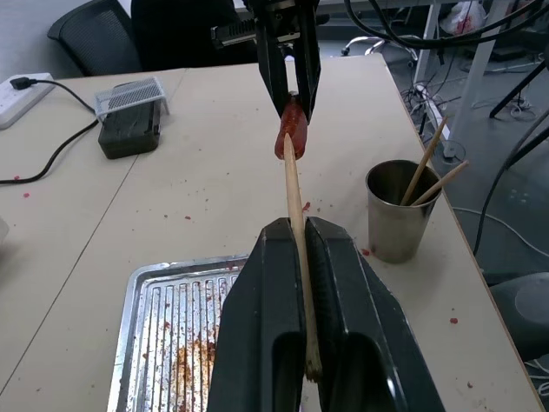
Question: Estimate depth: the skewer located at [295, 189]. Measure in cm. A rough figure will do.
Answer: 12 cm.

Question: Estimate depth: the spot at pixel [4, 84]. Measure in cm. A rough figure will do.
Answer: 71 cm.

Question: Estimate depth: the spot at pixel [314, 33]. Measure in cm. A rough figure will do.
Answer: 23 cm.

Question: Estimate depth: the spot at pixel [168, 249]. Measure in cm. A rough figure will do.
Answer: 37 cm.

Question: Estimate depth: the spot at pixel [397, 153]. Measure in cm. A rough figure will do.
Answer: 45 cm.

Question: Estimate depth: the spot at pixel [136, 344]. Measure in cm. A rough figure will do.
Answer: 29 cm.

